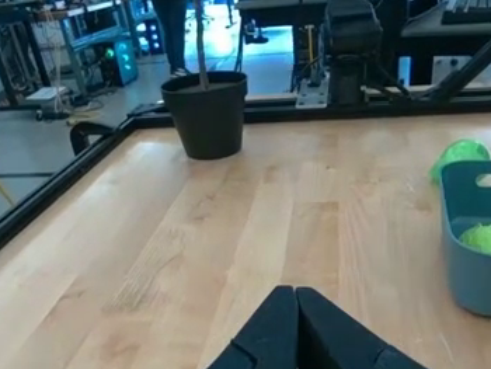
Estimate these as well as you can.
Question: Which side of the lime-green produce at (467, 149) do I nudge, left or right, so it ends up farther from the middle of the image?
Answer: left

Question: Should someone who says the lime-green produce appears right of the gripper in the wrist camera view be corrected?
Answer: no

